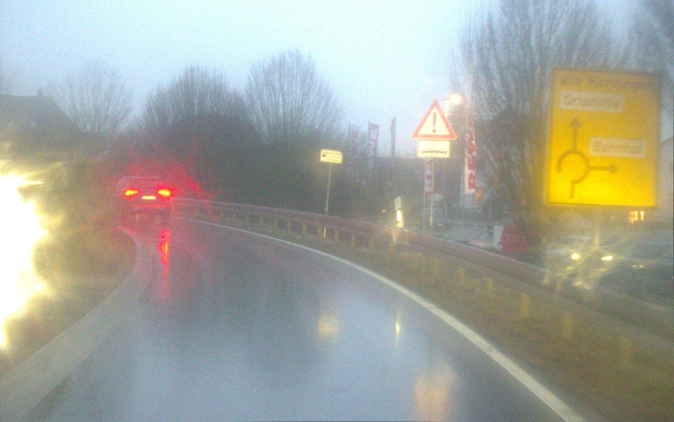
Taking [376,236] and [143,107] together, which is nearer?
[376,236]

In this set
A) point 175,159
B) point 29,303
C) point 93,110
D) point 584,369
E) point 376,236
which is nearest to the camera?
point 584,369

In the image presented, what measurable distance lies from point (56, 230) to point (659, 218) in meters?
7.66

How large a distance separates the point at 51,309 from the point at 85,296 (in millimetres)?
1418

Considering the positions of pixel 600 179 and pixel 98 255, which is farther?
pixel 98 255

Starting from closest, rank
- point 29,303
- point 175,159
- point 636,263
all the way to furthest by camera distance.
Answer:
point 29,303
point 636,263
point 175,159

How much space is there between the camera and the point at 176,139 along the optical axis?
5876 centimetres

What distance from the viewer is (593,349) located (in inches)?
467

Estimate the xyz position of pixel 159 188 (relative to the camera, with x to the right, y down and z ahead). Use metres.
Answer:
(-6.43, -0.66, 44.26)

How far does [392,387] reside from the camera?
877 inches

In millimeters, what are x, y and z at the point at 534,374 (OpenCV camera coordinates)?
(1657, 1378, 9964)

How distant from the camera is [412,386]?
22.3 m

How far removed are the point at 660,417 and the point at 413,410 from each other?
46.0 feet

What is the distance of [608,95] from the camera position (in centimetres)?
1506

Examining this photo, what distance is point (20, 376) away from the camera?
8.73 metres

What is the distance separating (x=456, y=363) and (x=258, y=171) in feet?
90.6

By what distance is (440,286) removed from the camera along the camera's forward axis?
18417 mm

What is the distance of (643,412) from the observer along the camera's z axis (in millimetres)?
8464

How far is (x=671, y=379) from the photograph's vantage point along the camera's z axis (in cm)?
959

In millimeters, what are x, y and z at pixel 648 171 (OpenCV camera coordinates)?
(3964, -442, 15178)

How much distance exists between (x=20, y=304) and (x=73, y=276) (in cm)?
457

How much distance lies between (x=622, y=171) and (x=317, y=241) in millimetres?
17980
